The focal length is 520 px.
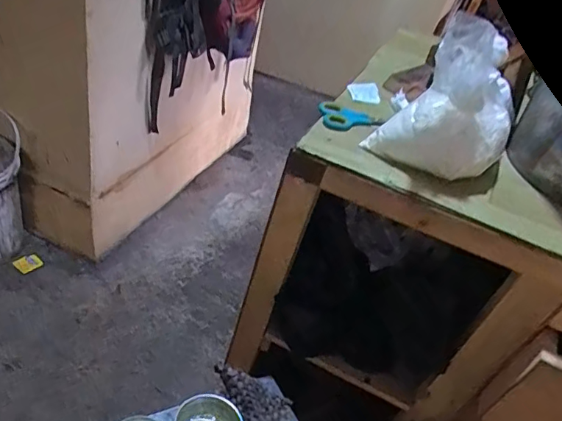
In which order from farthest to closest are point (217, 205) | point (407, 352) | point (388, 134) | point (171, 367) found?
point (217, 205)
point (171, 367)
point (407, 352)
point (388, 134)

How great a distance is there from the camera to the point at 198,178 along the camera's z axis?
2.33 m

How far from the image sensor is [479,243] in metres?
0.61

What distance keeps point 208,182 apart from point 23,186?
0.85 m

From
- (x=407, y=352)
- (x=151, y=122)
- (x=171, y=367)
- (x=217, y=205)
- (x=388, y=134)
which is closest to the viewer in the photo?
(x=388, y=134)

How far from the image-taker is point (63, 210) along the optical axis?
158.3 cm

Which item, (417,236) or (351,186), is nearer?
(351,186)

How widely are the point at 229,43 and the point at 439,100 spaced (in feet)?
3.81

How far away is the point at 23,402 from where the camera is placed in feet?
4.08

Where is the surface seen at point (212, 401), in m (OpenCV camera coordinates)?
(-0.076, 0.210, 0.547)

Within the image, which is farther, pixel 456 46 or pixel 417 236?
pixel 417 236

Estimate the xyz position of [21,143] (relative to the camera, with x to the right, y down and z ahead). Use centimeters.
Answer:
(-79.0, -20.5, 148.7)

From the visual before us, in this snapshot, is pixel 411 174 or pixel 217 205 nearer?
pixel 411 174

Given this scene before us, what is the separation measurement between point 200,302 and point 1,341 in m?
0.64

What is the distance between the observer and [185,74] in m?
1.69

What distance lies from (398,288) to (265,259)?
0.624 ft

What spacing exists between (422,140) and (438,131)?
0.061 feet

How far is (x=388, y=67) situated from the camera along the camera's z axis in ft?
2.99

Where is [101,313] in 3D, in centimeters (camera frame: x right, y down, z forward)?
(-57.0, 32.8, 154.9)

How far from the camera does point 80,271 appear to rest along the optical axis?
1621 millimetres

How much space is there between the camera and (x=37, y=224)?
1625 millimetres

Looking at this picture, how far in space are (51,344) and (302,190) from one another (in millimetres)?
1086

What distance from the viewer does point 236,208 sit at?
209.7 cm
